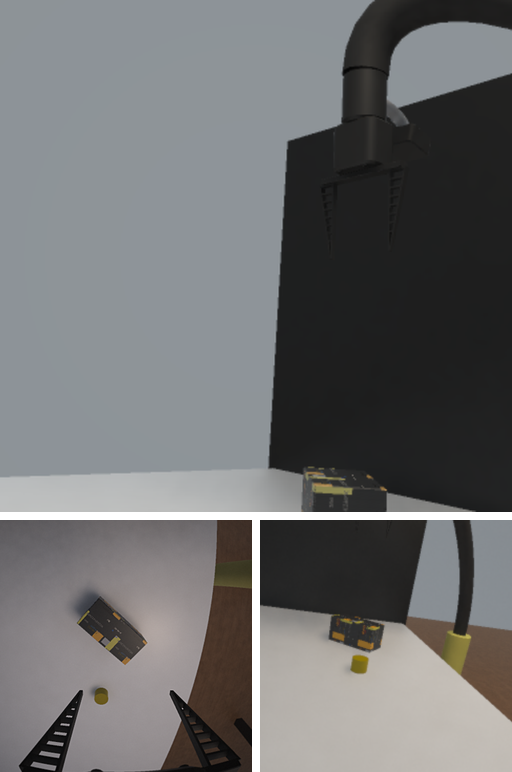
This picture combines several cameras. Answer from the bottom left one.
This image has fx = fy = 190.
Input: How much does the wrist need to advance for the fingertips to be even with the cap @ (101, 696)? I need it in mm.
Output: around 255 millimeters
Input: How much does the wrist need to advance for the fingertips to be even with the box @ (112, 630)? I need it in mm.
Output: around 213 millimeters
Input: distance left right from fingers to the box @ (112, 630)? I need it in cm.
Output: 1.4 centimeters left
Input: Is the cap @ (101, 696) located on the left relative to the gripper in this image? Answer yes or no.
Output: yes
